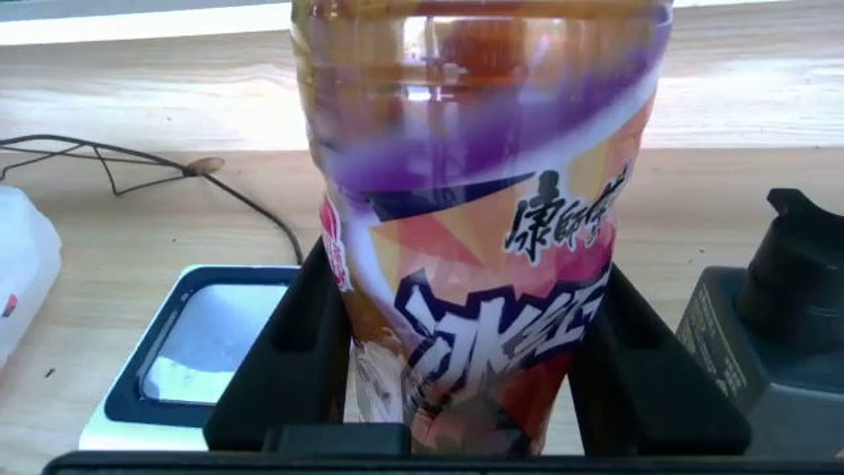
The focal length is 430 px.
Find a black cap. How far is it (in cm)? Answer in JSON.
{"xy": [789, 304], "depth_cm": 13.6}
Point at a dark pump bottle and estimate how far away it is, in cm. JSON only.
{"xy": [760, 330], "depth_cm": 14.6}
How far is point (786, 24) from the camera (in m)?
0.36
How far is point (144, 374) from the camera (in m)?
0.20
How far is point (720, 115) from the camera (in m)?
0.41
